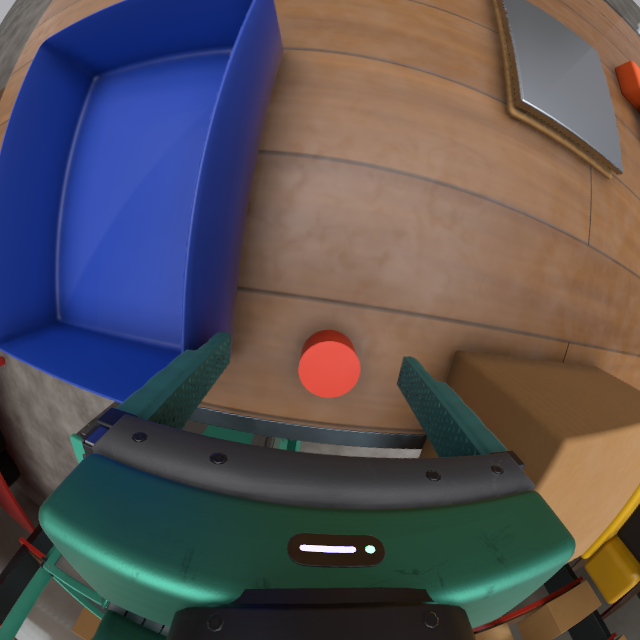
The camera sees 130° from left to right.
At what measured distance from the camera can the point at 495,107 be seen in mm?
220

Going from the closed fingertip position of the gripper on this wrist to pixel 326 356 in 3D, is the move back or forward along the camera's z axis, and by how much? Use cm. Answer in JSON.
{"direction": "forward", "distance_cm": 4.3}

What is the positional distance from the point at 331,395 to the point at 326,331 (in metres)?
0.062

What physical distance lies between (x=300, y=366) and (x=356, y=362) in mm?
50

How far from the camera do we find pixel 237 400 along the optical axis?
302 mm

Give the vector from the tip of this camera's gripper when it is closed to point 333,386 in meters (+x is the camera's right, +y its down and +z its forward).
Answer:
(0.015, 0.032, 0.050)

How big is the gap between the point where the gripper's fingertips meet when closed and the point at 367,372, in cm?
10.6

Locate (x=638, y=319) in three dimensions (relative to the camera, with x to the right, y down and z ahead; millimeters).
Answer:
(591, -1, 281)

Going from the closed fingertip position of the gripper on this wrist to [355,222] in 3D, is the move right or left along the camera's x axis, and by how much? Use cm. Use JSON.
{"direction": "right", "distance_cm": 3.7}

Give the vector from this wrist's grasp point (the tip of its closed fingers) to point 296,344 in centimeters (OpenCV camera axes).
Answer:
(-2.1, -0.5, 8.0)

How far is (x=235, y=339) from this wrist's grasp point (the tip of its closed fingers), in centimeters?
11.7

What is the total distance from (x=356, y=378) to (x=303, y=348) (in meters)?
0.058

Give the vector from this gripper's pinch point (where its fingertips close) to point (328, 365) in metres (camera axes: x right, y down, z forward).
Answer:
(0.010, 0.011, 0.045)

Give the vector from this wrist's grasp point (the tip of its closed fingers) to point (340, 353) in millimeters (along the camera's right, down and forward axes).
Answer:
(21, 0, 42)

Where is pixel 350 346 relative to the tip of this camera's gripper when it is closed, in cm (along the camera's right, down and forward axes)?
(3.0, -0.6, 4.9)

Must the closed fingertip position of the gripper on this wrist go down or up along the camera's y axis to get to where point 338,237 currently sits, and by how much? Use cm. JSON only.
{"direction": "up", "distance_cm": 10.8}

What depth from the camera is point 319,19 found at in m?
0.195

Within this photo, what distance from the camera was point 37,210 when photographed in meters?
0.200

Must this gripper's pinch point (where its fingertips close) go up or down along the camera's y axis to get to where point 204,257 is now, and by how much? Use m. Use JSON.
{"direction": "up", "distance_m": 0.071}

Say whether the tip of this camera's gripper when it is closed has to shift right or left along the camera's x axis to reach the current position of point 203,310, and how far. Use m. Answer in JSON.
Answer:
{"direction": "left", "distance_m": 0.079}
